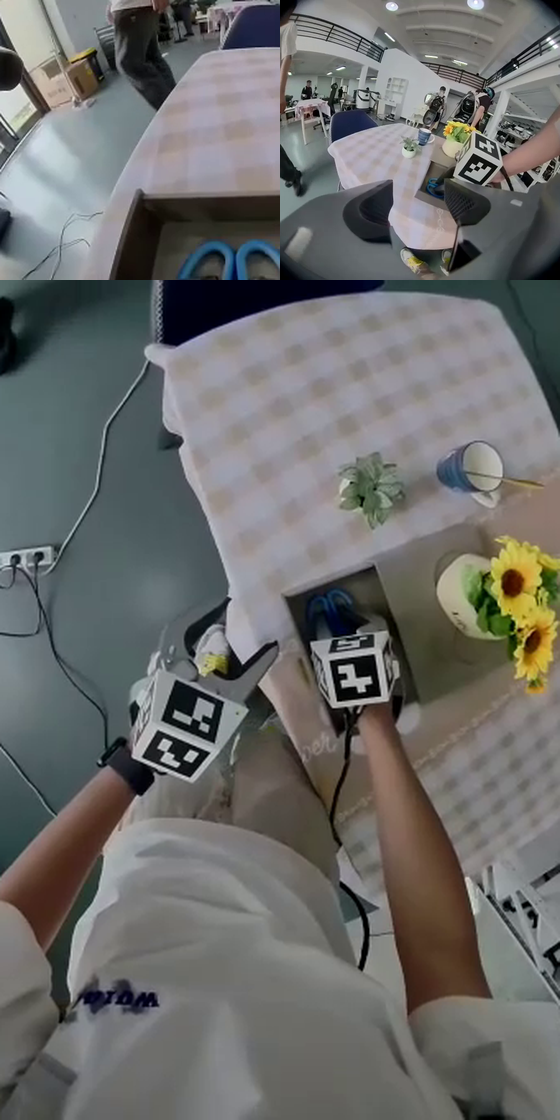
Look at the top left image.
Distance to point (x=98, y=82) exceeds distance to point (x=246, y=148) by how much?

3.24m

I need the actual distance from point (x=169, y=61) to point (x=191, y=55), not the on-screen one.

0.38m

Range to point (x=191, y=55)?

3.15m

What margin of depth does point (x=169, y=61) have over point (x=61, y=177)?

1.44m

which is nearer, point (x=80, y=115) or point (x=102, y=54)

point (x=80, y=115)

